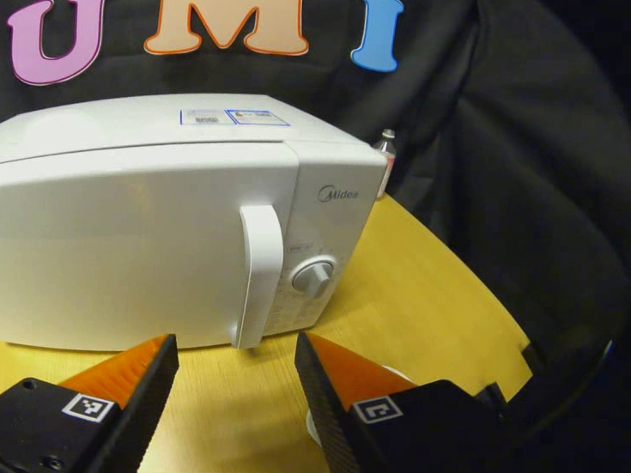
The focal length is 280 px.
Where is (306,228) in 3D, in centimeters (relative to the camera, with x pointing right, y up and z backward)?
(-0.6, 0.6, -19.1)

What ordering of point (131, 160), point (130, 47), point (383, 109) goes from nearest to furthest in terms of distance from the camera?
point (131, 160) → point (130, 47) → point (383, 109)

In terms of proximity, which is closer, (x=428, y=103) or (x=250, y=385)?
(x=250, y=385)

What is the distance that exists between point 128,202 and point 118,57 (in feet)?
1.70

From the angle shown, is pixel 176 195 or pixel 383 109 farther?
pixel 383 109

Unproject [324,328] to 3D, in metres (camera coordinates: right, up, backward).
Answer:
(0.017, -0.127, -0.323)

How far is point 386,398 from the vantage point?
3.04 inches

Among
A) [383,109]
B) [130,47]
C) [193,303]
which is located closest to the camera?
[193,303]

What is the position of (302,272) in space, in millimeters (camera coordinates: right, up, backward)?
(-10, -33, -218)

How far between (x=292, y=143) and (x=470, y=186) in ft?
2.89

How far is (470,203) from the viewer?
2.791 ft

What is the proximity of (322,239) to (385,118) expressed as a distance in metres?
0.59

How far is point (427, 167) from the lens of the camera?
2.713ft

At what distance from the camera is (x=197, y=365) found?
0.767 feet

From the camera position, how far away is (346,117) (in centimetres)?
61.4

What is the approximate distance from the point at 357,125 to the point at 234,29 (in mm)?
388

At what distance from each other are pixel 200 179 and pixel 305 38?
1.799 feet

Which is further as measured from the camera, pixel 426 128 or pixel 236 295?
pixel 426 128

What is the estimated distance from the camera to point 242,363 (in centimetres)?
25.3

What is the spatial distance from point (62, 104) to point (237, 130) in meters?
0.56

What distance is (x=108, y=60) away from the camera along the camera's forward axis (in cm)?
32.3

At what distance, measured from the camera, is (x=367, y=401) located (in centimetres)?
7.7

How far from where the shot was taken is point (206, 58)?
41.0 cm
